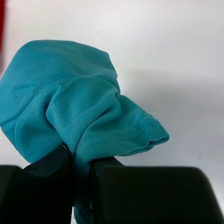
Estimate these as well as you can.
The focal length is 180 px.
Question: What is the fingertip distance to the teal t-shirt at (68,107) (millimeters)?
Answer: Close to 44 millimetres.

